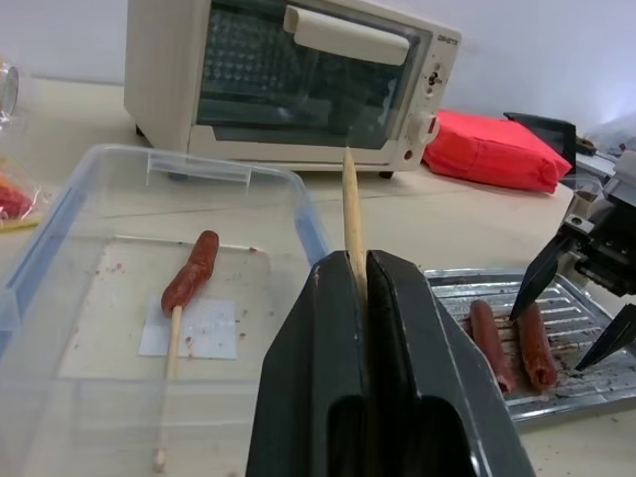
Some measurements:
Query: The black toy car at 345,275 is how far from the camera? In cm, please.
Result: Not in the image
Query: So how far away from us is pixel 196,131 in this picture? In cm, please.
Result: About 38.8 cm
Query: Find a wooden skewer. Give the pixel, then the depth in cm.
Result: 352,222, 11.3 cm
